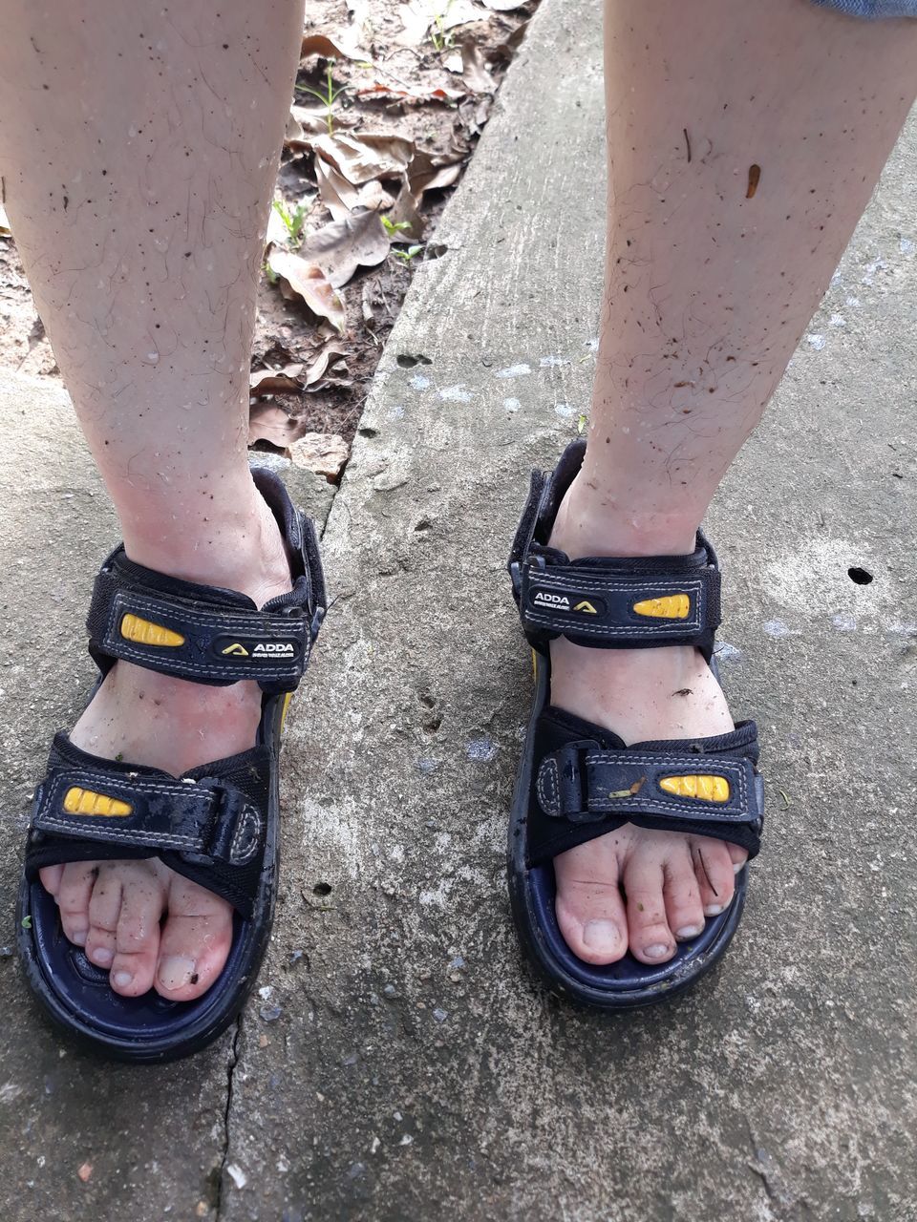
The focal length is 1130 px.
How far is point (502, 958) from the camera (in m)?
0.49
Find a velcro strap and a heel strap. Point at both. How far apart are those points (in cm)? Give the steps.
Velcro strap: pixel (152, 814), depth: about 46.2 cm
Heel strap: pixel (212, 616), depth: about 47.3 cm
Offset across the image: about 8.4 cm
Depth offset = 47.3 - 46.2 = 1.1 cm
Straight-line distance = sqrt(offset across the image^2 + depth offset^2) = sqrt(8.4^2 + 1.1^2) = 8.5 cm
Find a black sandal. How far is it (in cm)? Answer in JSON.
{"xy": [164, 803], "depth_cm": 46.4}
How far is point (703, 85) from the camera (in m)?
0.38
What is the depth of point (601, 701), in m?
0.51
